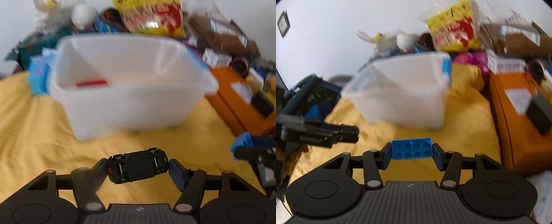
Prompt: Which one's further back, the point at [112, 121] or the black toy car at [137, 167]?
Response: the point at [112, 121]

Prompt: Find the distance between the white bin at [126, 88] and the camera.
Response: 0.19 meters

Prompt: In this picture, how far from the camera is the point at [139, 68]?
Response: 0.38 meters

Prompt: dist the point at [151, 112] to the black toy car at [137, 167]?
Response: 0.14 meters

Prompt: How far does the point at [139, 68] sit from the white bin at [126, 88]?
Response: 0.21 meters

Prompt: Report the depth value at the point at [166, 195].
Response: 0.23 meters

